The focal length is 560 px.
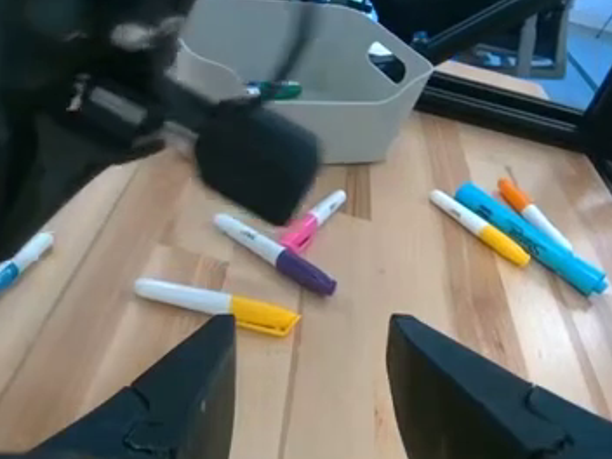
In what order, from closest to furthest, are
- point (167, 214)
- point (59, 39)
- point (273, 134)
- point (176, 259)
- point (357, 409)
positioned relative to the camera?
1. point (59, 39)
2. point (273, 134)
3. point (357, 409)
4. point (176, 259)
5. point (167, 214)

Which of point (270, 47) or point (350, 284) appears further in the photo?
point (270, 47)

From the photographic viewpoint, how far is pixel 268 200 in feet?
0.606

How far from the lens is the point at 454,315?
347 millimetres

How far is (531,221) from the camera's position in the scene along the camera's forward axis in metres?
0.445

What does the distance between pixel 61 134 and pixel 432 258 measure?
267mm

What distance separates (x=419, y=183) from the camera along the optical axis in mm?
467

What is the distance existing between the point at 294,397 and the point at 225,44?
0.338 metres

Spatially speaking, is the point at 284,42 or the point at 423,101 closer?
the point at 284,42

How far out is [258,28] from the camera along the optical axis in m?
0.498

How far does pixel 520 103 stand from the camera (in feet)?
2.039

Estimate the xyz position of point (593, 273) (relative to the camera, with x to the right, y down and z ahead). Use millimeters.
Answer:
(194, 30, 394)

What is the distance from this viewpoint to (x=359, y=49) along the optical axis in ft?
1.709

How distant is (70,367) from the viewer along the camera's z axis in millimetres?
249

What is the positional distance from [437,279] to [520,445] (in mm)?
315

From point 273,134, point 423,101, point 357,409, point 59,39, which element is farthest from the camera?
point 423,101

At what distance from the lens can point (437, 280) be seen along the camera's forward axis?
1.214 feet

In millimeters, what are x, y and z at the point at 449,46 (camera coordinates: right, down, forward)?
(134, -173, 548)

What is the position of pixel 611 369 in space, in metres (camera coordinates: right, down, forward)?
(0.181, 0.084, 0.345)

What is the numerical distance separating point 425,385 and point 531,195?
449 millimetres

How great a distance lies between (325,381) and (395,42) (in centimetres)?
32.3

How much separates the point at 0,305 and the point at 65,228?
6.7 cm

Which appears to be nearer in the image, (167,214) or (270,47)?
(167,214)
